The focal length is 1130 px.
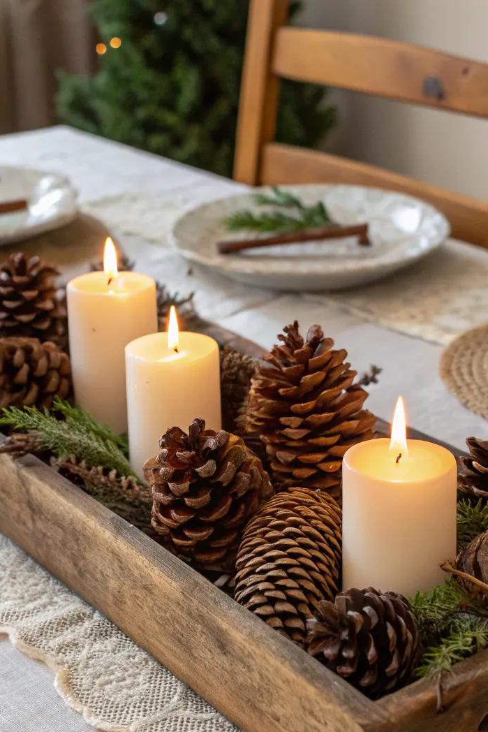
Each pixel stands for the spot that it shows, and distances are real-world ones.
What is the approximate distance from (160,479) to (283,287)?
0.57 meters

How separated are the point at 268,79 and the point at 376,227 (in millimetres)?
515

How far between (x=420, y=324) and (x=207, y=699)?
58 centimetres

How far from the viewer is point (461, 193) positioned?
2961mm

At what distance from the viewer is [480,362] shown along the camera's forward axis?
1.01 metres

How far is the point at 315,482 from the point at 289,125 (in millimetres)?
2126

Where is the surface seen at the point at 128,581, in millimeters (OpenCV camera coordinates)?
(-63, 117, 612)

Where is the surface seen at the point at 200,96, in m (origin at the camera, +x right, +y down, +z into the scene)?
(-0.11, -0.66, 2.77)

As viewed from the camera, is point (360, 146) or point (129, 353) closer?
point (129, 353)

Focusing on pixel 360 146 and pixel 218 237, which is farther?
pixel 360 146

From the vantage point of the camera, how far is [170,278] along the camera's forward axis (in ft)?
3.99

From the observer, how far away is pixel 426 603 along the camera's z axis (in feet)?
1.82

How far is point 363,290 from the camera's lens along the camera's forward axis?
1.18m

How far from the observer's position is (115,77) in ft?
9.21

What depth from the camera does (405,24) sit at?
2.95 m

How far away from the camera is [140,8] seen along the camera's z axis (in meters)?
2.76

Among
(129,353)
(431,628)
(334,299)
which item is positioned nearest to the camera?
(431,628)

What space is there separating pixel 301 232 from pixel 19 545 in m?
0.61

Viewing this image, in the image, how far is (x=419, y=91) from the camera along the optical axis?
1518mm

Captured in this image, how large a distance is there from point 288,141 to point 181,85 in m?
0.29

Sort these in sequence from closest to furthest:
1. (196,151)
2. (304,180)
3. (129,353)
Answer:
(129,353), (304,180), (196,151)

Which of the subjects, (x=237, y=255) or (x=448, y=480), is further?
(x=237, y=255)

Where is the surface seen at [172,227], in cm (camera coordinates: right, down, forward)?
(-8, -16, 128)
